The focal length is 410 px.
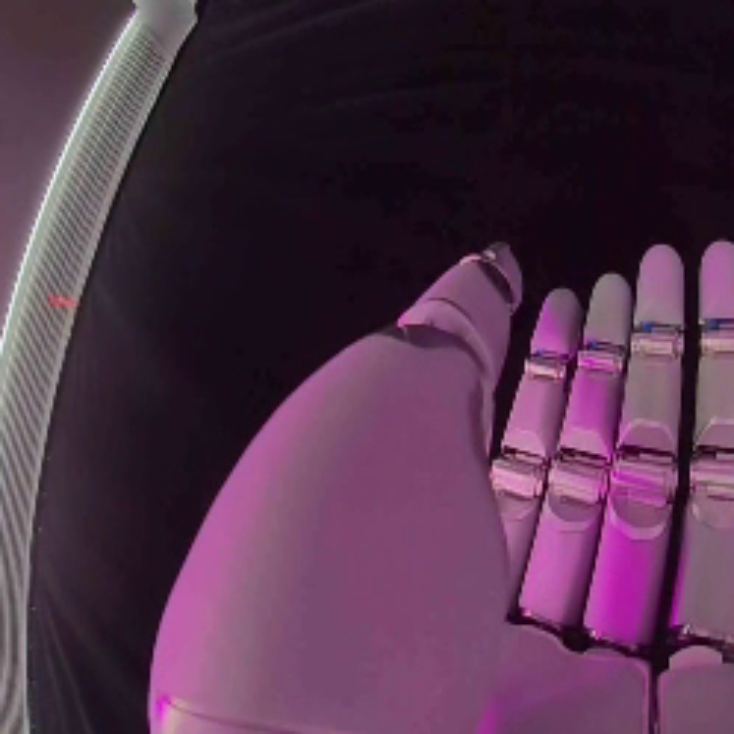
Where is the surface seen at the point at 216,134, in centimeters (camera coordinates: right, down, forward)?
(-39.0, -46.5, 93.4)

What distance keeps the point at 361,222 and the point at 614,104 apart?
1.543ft

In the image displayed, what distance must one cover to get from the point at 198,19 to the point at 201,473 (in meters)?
1.303

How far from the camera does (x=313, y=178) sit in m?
0.746

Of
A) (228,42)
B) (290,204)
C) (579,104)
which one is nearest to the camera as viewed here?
(579,104)

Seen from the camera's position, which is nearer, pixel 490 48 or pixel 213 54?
pixel 490 48

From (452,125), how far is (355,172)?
0.610 ft

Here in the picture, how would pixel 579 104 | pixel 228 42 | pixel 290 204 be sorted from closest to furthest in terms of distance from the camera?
pixel 579 104
pixel 290 204
pixel 228 42

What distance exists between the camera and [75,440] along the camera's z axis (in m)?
0.928

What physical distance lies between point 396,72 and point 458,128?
0.650ft

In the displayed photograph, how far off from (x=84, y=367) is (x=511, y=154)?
1111 mm

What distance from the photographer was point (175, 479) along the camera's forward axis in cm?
73.2

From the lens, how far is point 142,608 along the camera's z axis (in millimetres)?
712

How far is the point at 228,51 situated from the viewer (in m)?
1.038

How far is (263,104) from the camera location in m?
0.882

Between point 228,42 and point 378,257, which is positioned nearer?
point 378,257

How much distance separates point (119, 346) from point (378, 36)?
0.831 m

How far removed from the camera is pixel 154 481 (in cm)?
75.6

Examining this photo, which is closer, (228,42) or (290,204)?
(290,204)

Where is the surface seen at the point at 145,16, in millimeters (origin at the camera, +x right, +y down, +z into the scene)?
(-787, -940, 1091)

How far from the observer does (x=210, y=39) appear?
1.118m

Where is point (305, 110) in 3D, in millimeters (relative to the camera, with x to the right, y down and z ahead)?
(-145, -442, 814)

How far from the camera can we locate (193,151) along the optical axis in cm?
96.1
